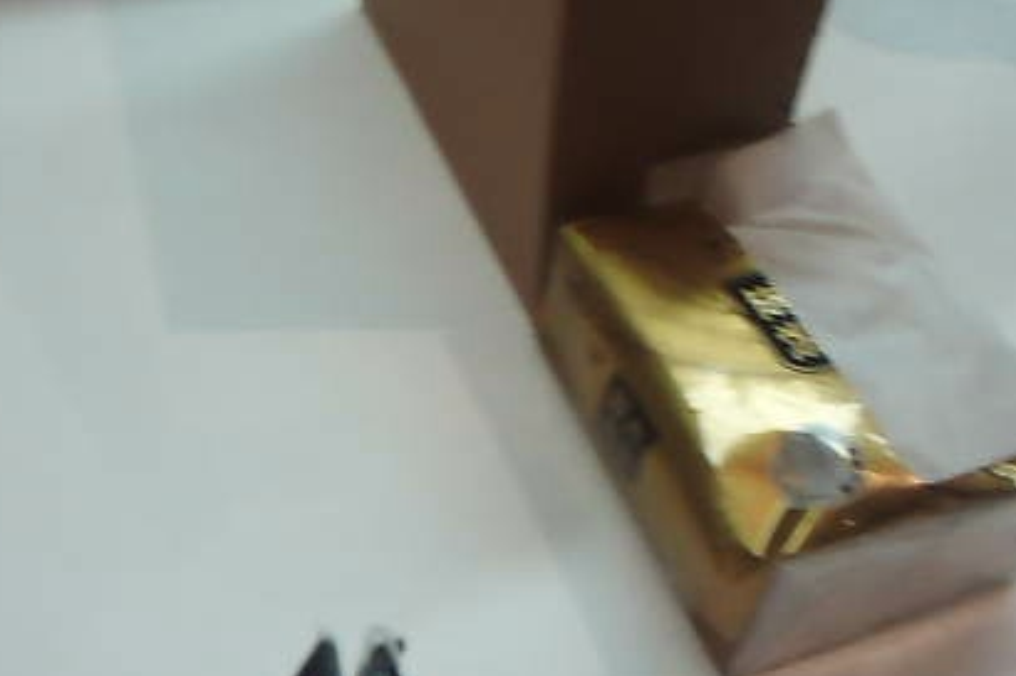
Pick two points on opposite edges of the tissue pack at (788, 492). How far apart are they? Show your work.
Physical span ≈ 14.7 cm
Edge pixels: (540, 329), (952, 601)
Apparent span = √((952 − 540)² + (601 − 329)²) = 494 px
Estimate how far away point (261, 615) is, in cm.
32.0
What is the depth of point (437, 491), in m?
0.353
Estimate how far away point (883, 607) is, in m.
0.315
